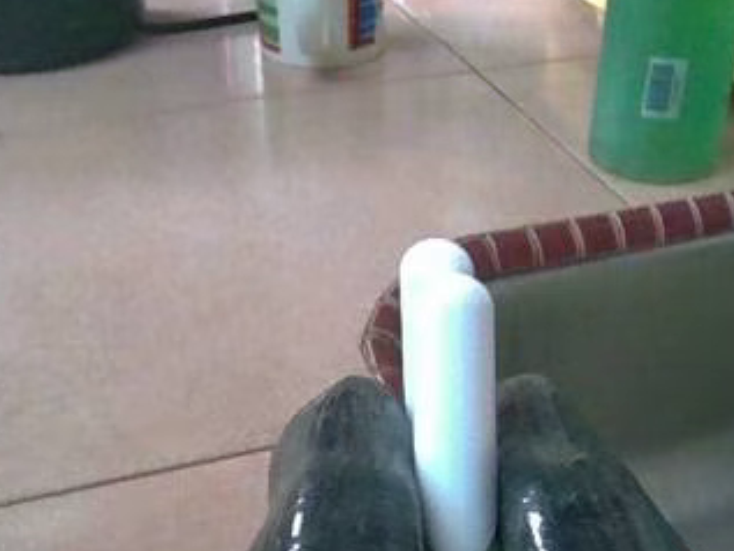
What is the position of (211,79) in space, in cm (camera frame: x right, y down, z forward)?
(-9.0, -11.1, 55.2)

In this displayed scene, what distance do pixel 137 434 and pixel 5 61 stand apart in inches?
14.28

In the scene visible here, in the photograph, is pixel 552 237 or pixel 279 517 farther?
pixel 552 237

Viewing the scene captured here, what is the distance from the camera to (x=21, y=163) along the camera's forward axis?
469 mm

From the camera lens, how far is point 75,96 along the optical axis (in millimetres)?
540

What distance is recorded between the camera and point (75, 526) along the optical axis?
0.853ft

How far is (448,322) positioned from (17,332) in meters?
0.301

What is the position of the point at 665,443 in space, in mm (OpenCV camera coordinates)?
(149, 84, 456)

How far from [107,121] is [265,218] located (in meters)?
0.146

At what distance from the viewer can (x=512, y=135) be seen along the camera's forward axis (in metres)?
0.475

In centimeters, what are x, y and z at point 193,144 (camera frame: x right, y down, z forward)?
(-8.8, -6.5, 48.1)

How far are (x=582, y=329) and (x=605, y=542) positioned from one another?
351 millimetres

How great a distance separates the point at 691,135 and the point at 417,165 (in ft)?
0.405

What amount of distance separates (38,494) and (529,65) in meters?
0.391

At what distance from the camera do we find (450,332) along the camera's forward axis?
7.7cm

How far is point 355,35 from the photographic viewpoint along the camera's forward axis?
1.828ft

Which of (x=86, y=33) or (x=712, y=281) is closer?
(x=712, y=281)

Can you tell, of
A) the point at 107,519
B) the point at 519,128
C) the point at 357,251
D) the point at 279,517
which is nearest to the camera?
the point at 279,517

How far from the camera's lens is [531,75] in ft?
1.782

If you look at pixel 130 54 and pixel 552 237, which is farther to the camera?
pixel 130 54

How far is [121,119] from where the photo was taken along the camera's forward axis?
509 mm

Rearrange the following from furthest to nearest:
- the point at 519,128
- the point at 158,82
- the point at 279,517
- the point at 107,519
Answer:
1. the point at 158,82
2. the point at 519,128
3. the point at 107,519
4. the point at 279,517

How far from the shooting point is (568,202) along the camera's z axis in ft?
1.355
